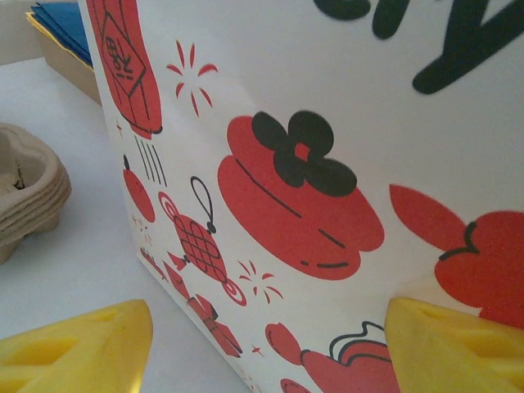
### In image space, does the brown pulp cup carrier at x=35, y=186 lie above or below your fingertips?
above

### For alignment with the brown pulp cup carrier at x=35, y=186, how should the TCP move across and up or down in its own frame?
left: 0.167 m, down: 0.022 m

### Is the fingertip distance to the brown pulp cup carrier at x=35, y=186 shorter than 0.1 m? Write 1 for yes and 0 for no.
0

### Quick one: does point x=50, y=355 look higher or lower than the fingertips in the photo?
lower

